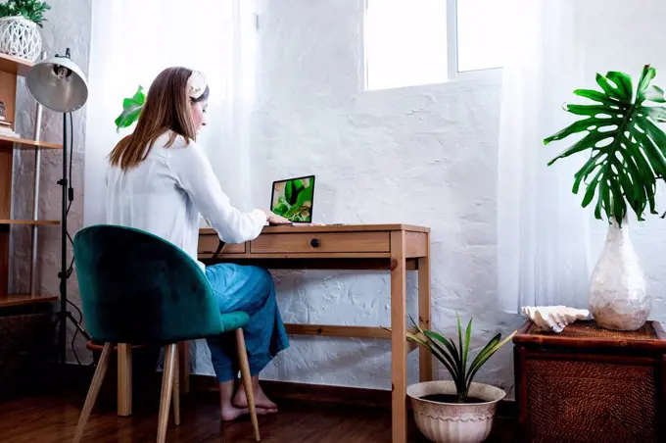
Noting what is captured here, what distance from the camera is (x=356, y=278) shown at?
8.50ft

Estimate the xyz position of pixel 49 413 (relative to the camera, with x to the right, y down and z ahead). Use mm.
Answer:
(-1155, 780, 2441)

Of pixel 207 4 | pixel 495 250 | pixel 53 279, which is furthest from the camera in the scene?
pixel 53 279

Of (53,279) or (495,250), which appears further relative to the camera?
(53,279)

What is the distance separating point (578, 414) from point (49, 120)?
2.99 meters

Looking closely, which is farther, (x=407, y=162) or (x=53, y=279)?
(x=53, y=279)

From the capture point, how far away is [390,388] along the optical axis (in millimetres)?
2482

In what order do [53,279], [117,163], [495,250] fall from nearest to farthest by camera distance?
[117,163] → [495,250] → [53,279]

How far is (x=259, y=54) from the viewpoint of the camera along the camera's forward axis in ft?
9.27

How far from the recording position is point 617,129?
6.02 feet

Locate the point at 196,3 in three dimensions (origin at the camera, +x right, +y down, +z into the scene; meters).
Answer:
(-0.64, -1.02, 2.80)

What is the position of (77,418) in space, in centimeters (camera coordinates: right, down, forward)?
(-100, 77, 235)

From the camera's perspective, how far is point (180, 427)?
2.22 meters

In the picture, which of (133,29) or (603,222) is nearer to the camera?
(603,222)

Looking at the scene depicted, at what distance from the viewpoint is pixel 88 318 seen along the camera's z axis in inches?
69.2

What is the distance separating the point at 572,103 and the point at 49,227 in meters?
2.71

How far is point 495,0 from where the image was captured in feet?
8.13

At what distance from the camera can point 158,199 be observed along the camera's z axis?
1.85m

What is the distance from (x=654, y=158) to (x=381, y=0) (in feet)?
4.71

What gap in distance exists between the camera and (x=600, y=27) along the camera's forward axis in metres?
2.22

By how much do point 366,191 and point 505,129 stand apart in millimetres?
652

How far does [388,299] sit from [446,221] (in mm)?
414

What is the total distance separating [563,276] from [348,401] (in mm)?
1039
